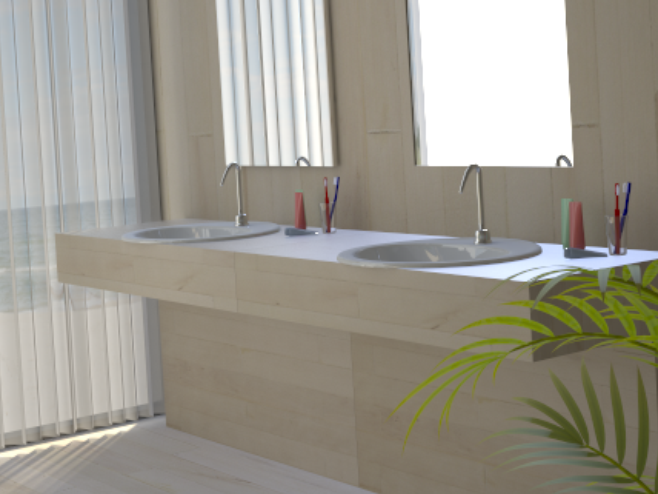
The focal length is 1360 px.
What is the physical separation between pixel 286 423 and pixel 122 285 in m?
0.71

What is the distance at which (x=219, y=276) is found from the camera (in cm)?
402

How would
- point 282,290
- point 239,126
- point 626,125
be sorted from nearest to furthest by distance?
point 626,125, point 282,290, point 239,126

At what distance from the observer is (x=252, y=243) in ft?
13.5

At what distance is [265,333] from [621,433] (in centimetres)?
283

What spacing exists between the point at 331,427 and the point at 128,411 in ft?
3.88

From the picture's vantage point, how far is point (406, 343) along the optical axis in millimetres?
3978

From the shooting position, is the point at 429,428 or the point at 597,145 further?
the point at 429,428

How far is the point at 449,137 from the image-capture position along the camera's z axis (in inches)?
155

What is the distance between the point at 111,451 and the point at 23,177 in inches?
40.1

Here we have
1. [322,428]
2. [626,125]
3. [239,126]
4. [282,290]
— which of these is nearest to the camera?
[626,125]

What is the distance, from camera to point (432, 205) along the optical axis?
402 centimetres

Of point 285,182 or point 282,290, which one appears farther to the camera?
point 285,182

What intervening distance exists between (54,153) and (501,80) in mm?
1926

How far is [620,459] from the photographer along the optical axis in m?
1.81

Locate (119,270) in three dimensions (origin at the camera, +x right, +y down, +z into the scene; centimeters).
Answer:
(-69, 7, 453)

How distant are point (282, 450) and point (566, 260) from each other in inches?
64.0

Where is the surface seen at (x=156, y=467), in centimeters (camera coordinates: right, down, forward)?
(-58, 73, 465)

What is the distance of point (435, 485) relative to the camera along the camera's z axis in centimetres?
394

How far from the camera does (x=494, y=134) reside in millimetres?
3773

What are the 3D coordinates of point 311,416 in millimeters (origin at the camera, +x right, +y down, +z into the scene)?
(-55, 538, 4420)

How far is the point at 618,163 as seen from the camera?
11.2 ft
